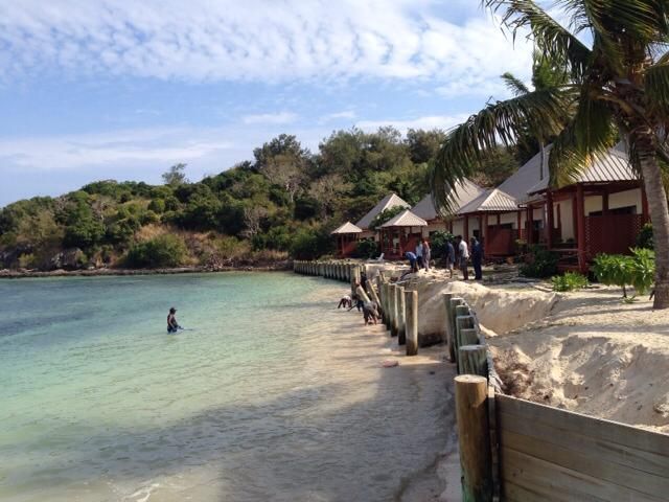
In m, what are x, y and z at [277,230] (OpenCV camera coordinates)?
(-6.15, -2.20, 64.00)

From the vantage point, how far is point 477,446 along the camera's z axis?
4.42 meters

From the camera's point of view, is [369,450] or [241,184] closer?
[369,450]

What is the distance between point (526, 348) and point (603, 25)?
4.93m

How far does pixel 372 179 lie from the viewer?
2532 inches

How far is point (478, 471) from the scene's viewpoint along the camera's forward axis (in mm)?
4484

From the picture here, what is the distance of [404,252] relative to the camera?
3719cm

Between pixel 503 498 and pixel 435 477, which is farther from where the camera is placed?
pixel 435 477

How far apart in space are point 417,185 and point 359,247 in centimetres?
806

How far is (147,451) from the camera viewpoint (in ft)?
26.7

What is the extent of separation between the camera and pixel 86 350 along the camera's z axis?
686 inches

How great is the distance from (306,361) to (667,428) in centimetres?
928

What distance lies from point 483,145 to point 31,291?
152ft

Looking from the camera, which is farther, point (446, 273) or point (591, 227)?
point (446, 273)

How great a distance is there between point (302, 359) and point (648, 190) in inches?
314

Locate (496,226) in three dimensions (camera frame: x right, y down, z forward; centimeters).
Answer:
(804, -122, 2953)

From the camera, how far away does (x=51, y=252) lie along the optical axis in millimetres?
72750

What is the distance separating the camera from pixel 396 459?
7188 millimetres

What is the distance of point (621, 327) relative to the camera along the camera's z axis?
8.27 metres

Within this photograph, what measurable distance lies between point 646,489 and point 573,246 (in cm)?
1564

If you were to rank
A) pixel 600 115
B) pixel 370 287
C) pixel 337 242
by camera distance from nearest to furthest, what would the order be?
pixel 600 115
pixel 370 287
pixel 337 242

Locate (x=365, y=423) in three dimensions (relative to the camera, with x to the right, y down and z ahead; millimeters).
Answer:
(450, 2507, 8648)

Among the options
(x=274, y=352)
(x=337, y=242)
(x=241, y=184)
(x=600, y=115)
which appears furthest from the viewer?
(x=241, y=184)
